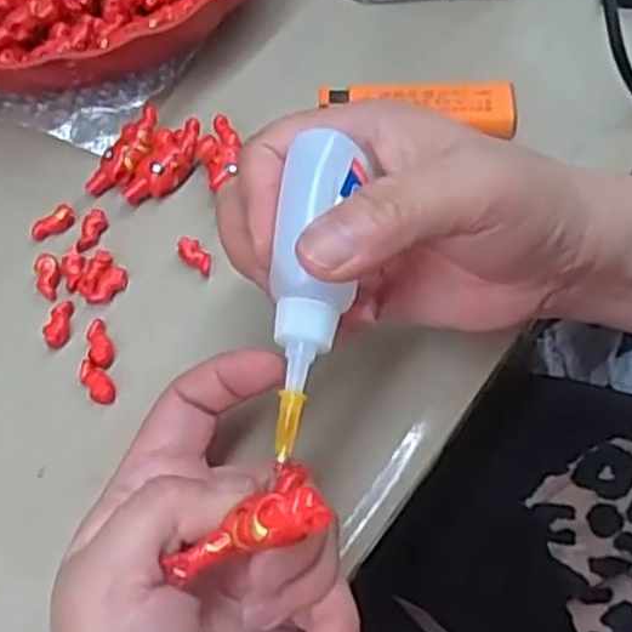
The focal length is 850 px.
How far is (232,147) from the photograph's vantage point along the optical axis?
343 mm

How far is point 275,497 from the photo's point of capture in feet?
0.742

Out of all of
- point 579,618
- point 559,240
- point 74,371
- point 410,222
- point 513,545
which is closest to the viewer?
point 410,222

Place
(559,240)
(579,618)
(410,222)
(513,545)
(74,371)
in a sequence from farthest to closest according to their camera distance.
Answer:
(513,545)
(579,618)
(74,371)
(559,240)
(410,222)

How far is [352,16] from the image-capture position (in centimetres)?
39.9

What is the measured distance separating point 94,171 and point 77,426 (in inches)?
4.36

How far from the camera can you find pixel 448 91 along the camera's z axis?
1.153ft

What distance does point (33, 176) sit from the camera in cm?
35.2

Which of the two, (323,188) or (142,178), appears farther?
(142,178)

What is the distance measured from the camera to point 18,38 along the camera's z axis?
35.6 centimetres

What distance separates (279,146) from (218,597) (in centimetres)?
13.6

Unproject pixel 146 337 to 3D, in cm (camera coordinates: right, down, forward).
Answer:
(-6.5, 0.8, 32.1)

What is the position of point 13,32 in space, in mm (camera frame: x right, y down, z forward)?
(-132, -124, 354)

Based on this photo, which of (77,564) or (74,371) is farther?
(74,371)

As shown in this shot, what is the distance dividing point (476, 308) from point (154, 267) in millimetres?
128

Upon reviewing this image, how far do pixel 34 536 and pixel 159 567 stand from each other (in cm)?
8.5

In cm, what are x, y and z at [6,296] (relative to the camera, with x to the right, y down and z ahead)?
(-12.3, -0.8, 32.9)

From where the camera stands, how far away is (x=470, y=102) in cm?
35.1

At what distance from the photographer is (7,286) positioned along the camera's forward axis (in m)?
0.331

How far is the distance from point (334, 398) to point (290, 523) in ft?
0.321

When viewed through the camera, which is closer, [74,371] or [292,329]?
[292,329]

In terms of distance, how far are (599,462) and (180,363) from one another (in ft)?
0.705

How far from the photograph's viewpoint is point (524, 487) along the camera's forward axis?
41.6cm
